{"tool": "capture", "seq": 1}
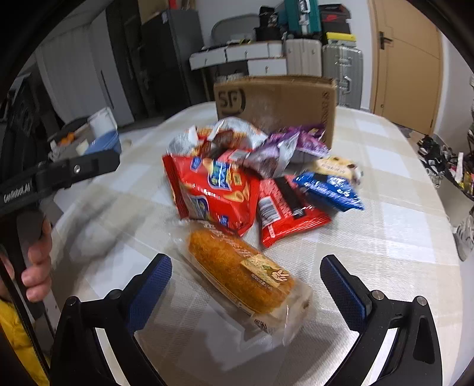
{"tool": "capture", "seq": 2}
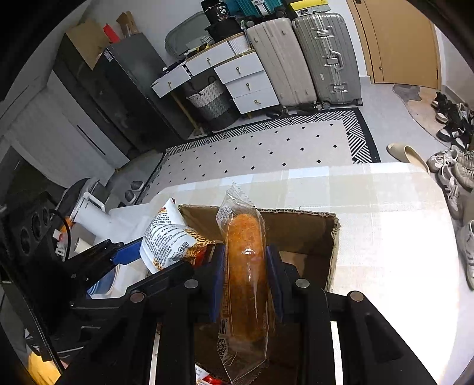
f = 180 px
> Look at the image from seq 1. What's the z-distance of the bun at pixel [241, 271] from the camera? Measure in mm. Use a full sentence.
The image puts the bun at pixel [241, 271] at a depth of 125 millimetres.
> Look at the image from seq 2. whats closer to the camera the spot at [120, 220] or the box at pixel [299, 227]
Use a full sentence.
Of the two, the spot at [120, 220] and the box at pixel [299, 227], the one nearest the camera is the box at pixel [299, 227].
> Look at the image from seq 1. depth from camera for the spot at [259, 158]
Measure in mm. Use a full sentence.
Relative to the camera, the spot at [259, 158] sits at a depth of 177 millimetres.
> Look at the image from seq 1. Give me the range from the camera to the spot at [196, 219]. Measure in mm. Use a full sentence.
Measured from the camera, the spot at [196, 219] is 179 millimetres away.
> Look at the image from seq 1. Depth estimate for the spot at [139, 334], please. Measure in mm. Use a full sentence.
The range from the camera to the spot at [139, 334] is 119 millimetres.
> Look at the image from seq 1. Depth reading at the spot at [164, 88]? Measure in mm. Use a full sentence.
The camera sees the spot at [164, 88] at a depth of 1926 millimetres.
